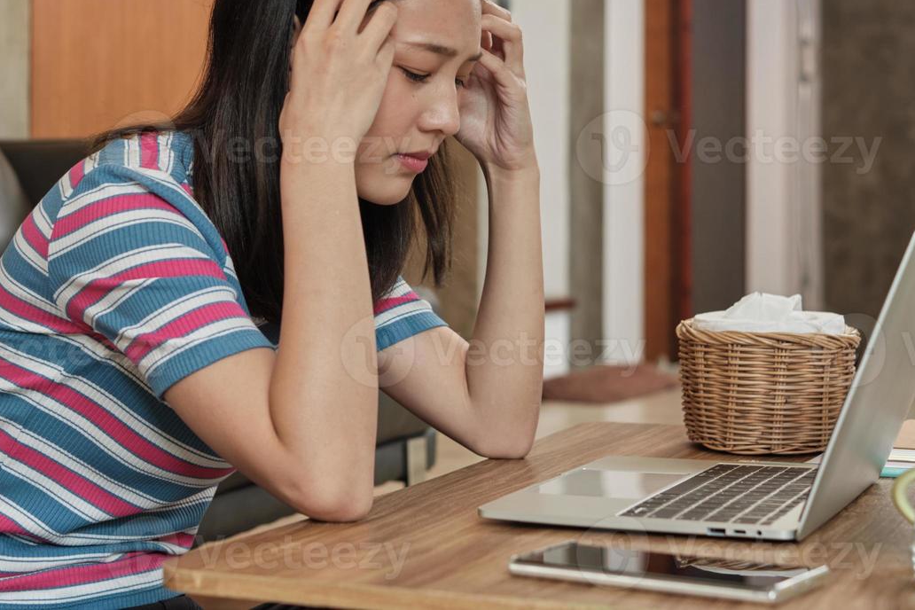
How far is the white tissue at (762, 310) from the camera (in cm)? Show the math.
Edge pixels: (694, 317), (844, 319)
Real span ≈ 12.9 cm
Apparent span = √((844 - 694)² + (319 - 317)²) = 150 px
Focal length ≈ 1450 px
Distance = focal length × real span / apparent span = 1450 × 12.9 / 150 = 124.7 cm
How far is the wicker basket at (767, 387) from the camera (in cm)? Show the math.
Edge pixels: (679, 372), (855, 372)
Real span ≈ 14.7 cm
Apparent span = 855 - 679 = 176 px
Distance = focal length × real span / apparent span = 1450 × 14.7 / 176 = 121.1 cm
